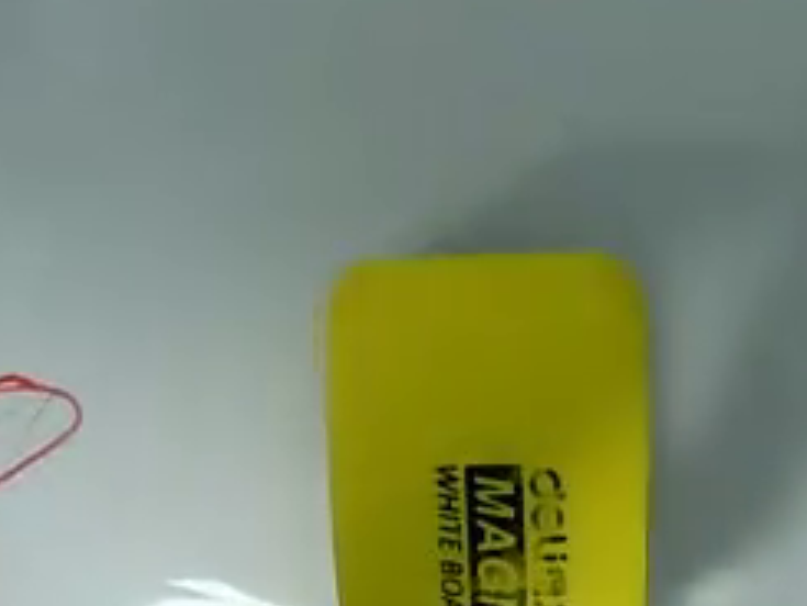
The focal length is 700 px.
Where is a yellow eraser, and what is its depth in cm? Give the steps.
Position in the image: (489, 416)
Edges: (337, 566), (647, 566)
Span in the image = 647 - 337 = 310 px
Physical span ≈ 4.4 cm
Depth = focal length × physical span / span in the image = 700 × 4.4 / 310 = 9.9 cm
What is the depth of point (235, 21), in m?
0.13
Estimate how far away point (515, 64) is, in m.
0.13
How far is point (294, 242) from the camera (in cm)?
13.2
